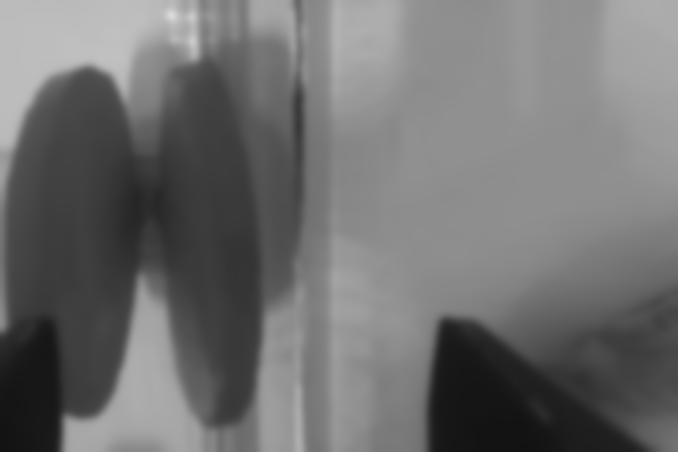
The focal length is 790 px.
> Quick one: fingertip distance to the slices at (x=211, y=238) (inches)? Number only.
1.4
